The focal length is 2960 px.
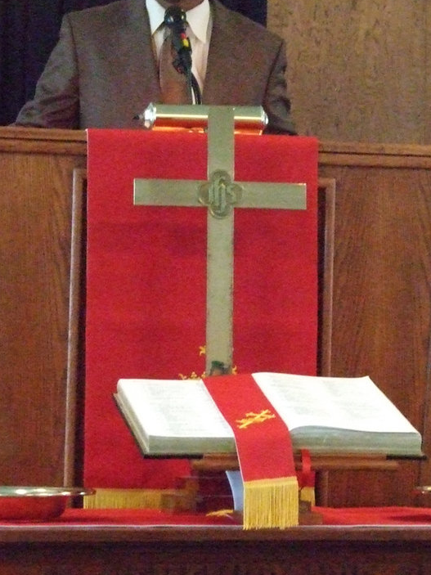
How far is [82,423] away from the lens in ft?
17.2

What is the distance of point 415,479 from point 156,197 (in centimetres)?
72

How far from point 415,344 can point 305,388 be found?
0.69m

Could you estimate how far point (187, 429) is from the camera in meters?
4.40

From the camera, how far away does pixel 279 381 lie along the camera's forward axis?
4.74m

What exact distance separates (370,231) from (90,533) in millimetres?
1424

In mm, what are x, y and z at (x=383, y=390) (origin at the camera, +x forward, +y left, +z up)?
(5383, -307, -188)

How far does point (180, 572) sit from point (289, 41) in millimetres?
8693

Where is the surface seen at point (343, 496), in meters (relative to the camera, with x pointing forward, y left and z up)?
(5.38, -0.23, -0.38)

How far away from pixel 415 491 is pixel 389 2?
312 inches

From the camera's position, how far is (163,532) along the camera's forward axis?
4.23 m

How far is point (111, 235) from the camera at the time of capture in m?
5.24

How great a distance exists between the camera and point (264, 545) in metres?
4.35

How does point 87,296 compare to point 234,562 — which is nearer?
point 234,562

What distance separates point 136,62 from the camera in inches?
287

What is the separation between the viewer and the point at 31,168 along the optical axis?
5.26m

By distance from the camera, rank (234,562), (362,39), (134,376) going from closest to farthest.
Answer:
(234,562), (134,376), (362,39)

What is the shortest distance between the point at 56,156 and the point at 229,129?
32 centimetres

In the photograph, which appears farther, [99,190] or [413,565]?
[99,190]

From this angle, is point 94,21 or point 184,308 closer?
point 184,308

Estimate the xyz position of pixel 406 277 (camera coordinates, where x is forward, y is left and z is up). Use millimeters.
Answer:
(5448, -352, 18)

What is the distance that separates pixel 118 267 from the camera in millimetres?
5235

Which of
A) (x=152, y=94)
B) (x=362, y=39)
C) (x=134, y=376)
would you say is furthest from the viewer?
(x=362, y=39)
